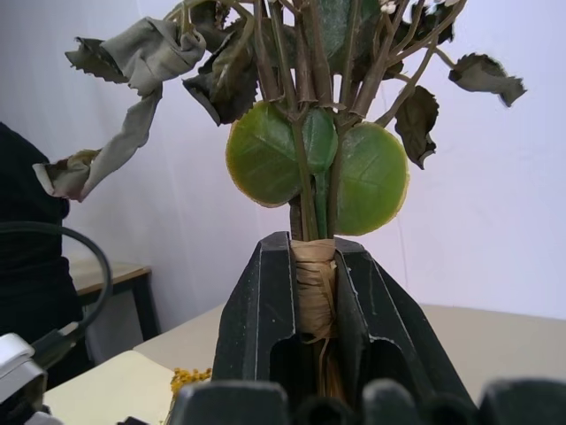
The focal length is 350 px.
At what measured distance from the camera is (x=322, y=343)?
0.078 meters

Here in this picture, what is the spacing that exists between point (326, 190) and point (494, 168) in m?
0.564

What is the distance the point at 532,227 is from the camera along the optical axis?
52.8cm

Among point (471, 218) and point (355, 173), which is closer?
point (355, 173)

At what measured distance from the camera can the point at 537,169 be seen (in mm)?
513

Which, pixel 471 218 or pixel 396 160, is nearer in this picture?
pixel 396 160

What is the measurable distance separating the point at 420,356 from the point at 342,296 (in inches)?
0.78

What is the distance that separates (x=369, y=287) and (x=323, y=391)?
0.026m

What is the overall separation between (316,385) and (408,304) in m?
0.026

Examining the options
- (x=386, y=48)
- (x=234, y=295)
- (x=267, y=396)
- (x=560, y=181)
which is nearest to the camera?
(x=267, y=396)

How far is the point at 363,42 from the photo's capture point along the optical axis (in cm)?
9.4

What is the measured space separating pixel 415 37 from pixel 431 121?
2.9 cm

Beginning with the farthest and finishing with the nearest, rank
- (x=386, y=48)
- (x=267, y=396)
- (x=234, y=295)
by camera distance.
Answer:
(x=386, y=48)
(x=234, y=295)
(x=267, y=396)

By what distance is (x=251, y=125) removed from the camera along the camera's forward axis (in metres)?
0.095

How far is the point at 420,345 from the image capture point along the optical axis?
0.061 meters

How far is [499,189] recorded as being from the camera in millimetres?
549

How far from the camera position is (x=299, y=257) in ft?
0.281

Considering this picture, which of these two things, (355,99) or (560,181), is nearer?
(355,99)

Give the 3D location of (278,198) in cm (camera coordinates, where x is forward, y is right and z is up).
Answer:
(9.8, 0.0, 0.4)

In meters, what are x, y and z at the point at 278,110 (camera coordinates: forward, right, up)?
(0.095, 0.000, 0.028)

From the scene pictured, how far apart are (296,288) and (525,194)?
59.4 cm

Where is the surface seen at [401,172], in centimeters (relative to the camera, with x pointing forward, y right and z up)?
(9.6, 3.4, 1.1)

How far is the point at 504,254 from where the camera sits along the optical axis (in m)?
0.558
